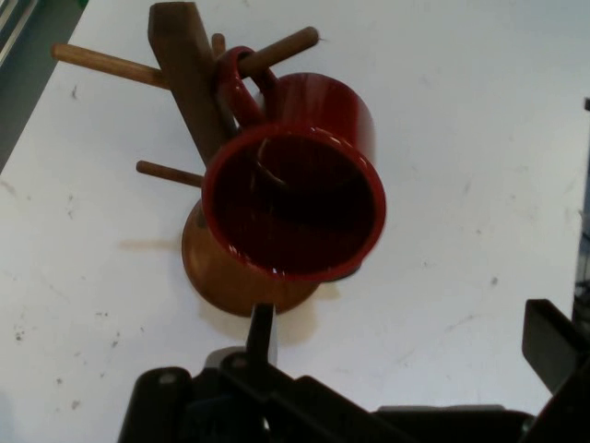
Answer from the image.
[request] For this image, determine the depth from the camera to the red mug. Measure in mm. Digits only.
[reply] 380
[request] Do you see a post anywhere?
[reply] yes
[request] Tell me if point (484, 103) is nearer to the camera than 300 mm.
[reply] no
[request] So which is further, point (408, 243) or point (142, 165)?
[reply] point (408, 243)
